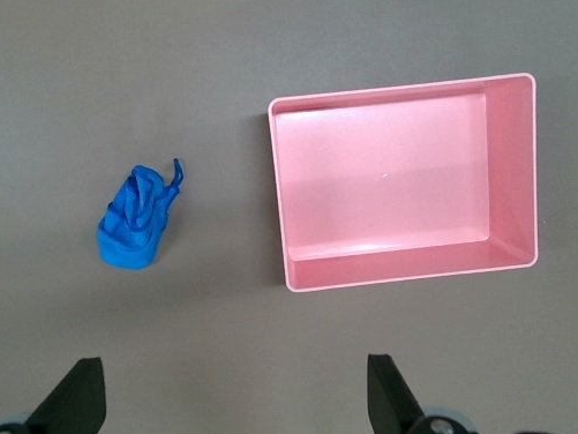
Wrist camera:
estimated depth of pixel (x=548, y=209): 67.4 cm
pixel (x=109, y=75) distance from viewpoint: 59.8 cm
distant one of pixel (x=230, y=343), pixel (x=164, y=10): pixel (x=230, y=343)
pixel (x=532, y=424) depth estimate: 74.1 cm
